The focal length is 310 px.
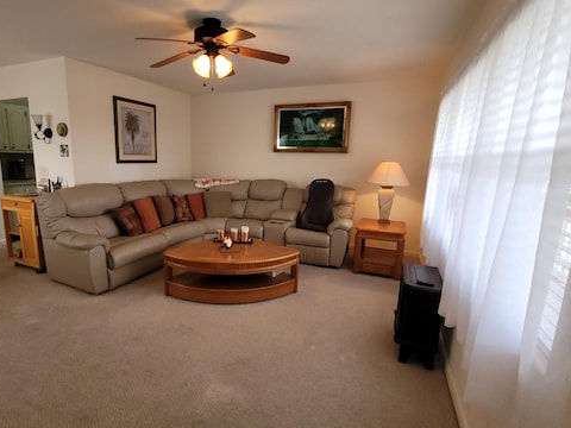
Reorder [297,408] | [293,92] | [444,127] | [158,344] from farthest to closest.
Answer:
[293,92], [444,127], [158,344], [297,408]

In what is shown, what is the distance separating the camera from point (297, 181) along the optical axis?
515 cm

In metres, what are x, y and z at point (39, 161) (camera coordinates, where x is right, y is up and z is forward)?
(-3.13, 0.68, 3.63)

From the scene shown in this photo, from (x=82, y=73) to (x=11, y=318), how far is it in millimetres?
2781

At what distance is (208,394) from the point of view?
1.79 meters

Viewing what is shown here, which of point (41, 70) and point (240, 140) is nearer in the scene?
point (41, 70)

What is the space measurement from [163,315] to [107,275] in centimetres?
81

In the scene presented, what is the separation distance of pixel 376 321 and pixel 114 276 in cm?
250

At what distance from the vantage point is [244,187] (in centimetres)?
509

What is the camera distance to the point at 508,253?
1.16 metres

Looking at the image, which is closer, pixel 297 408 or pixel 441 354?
pixel 297 408

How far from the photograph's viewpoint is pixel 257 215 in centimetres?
483

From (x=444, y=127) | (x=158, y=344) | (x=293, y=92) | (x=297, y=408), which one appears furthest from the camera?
(x=293, y=92)

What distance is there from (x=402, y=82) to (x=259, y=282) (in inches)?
132

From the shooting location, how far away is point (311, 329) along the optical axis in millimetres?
2574

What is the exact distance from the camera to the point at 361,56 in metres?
3.46

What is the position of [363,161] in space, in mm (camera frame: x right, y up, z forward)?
(1113, 782, 4787)

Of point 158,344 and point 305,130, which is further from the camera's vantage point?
point 305,130

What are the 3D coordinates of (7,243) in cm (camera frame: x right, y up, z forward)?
(-340, -36, 344)

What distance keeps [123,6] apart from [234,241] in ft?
7.52

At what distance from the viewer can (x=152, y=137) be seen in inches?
184

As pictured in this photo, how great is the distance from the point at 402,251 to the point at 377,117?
1989 millimetres

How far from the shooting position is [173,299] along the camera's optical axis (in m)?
2.91
